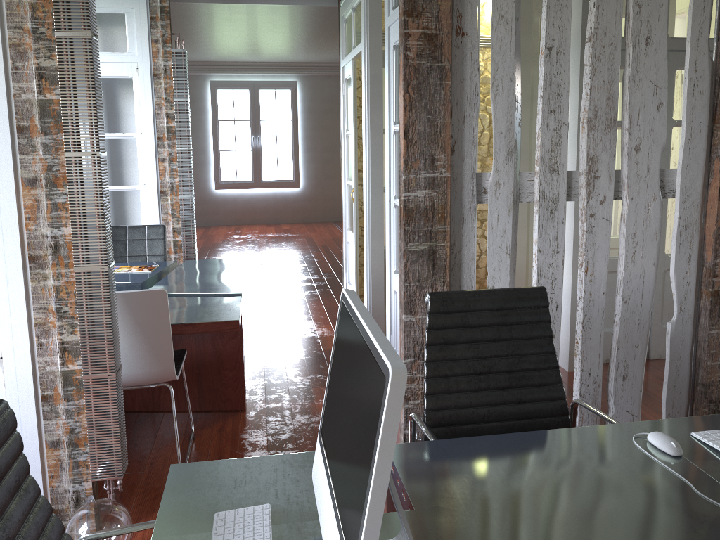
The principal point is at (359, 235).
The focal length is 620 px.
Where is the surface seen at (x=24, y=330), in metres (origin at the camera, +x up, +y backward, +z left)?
(-0.34, -2.21, 1.19)

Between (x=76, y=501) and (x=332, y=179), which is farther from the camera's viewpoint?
(x=332, y=179)

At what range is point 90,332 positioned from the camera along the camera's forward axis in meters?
2.21

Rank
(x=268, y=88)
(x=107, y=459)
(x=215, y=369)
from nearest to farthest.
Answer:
(x=107, y=459), (x=215, y=369), (x=268, y=88)

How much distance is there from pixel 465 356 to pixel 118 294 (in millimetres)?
1450

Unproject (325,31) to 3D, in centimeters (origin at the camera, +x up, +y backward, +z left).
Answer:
(273, -834, 46)

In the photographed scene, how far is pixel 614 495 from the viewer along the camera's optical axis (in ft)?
4.52

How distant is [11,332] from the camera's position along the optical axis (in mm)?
2206

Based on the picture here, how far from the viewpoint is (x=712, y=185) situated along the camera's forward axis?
8.20 ft

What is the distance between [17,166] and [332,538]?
1749 millimetres

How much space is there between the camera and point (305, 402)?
12.1ft

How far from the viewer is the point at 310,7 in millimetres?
6870

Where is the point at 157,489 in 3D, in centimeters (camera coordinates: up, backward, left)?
(-113, -277, 90)

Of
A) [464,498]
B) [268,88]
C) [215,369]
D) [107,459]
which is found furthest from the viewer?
[268,88]

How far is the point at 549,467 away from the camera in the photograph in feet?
4.91

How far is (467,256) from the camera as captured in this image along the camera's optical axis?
2.38 metres

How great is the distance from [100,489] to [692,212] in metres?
2.79

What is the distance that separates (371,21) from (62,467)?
11.0 feet

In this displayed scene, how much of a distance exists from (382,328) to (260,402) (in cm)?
132

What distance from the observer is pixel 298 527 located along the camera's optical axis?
4.19 feet

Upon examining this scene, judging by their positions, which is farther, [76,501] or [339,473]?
[76,501]

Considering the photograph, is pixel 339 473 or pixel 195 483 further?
pixel 195 483

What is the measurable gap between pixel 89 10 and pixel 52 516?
1565 millimetres
